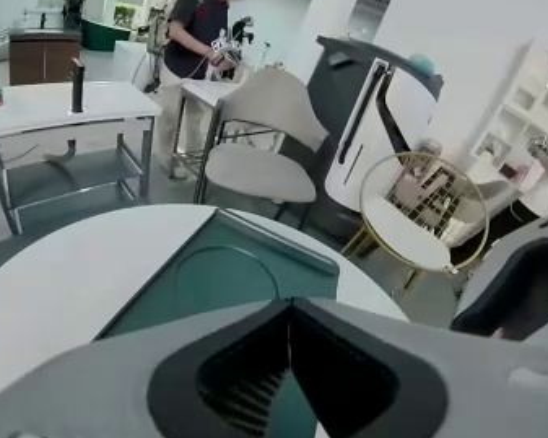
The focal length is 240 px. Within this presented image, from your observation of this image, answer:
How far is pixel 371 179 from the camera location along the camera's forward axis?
3.768 feet

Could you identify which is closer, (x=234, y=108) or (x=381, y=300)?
(x=381, y=300)

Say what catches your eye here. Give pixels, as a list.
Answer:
- white metal-legged table (64, 108)

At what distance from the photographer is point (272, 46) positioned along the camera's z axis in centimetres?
476.2

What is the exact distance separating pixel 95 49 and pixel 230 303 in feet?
19.997

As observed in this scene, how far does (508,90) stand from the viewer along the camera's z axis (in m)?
1.340

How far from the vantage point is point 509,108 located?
1341mm

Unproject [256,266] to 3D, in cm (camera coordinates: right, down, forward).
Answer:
(-1.6, 4.3, 22.5)

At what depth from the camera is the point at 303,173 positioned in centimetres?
106.4

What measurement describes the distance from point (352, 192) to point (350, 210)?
4.85 inches

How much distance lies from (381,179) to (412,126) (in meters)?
0.317

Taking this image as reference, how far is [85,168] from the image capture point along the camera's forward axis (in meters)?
1.041

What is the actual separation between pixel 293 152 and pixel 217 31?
97.0 centimetres

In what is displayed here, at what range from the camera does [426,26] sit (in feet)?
5.314

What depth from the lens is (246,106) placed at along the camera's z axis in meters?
1.006

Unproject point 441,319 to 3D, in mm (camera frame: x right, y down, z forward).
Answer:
(1088, 708, 1407)

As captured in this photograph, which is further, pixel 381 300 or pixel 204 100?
pixel 204 100

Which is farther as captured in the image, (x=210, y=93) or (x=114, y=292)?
(x=210, y=93)
